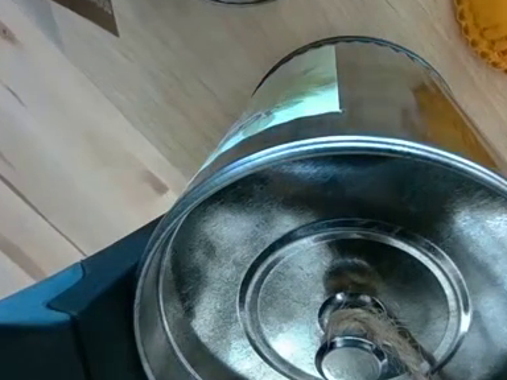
Input: What planar nudge makes the fingers point straight at the lid at column 345, row 222?
Output: Left: 0 cm; up: 2 cm
Input: Report the depth value at the lid at column 345, row 222.
A) 4 cm
B) 8 cm
Output: B)
